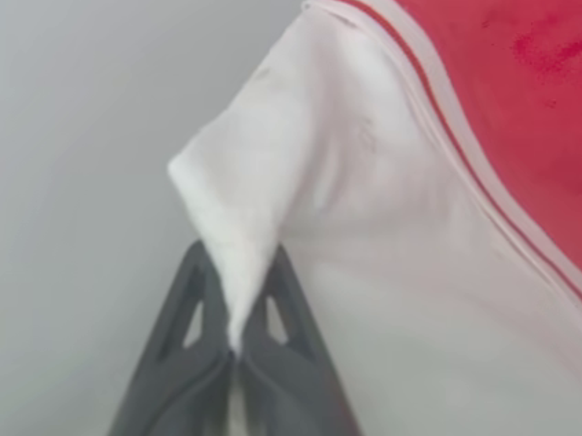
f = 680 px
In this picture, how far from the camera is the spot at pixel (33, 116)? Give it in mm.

399 mm.

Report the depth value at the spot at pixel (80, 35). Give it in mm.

386 mm.

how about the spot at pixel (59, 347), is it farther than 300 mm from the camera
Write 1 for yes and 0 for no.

1

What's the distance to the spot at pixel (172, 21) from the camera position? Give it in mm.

411 mm.

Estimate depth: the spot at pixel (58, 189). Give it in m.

0.435 m.

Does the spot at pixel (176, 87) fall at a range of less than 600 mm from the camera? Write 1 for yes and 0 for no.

1

